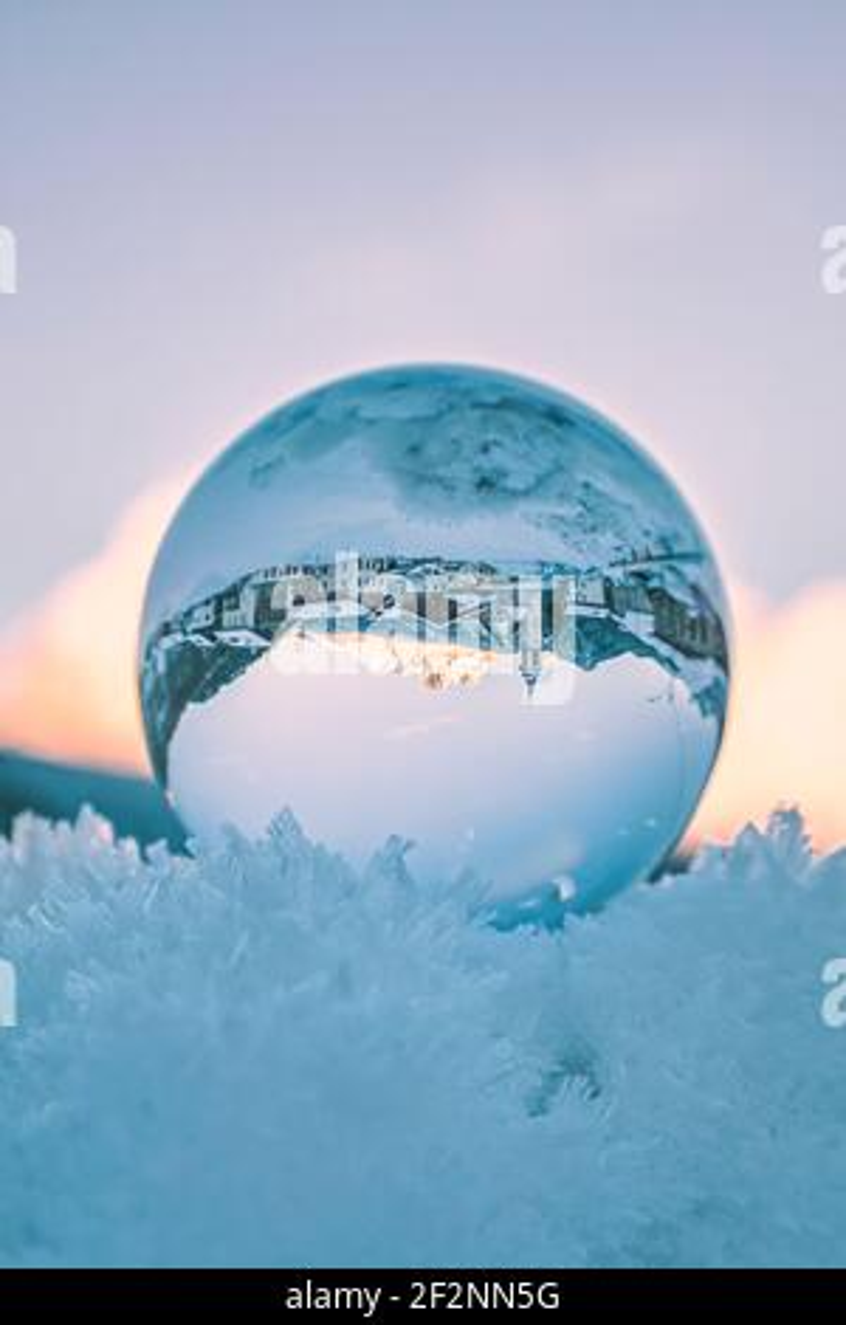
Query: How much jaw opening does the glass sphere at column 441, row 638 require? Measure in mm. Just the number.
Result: 79
